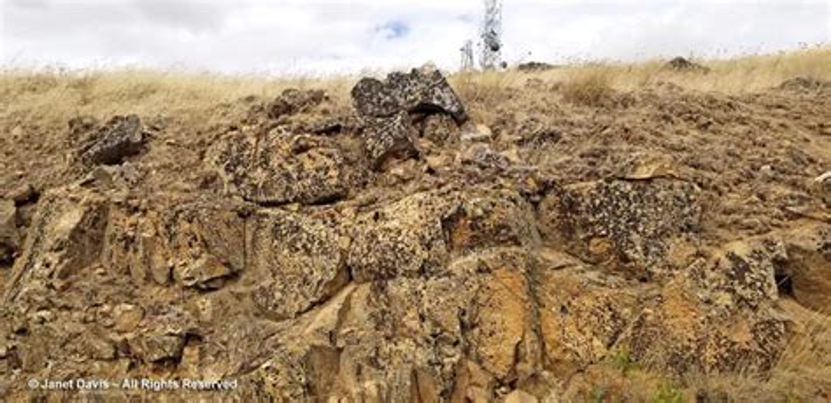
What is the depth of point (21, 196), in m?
8.879
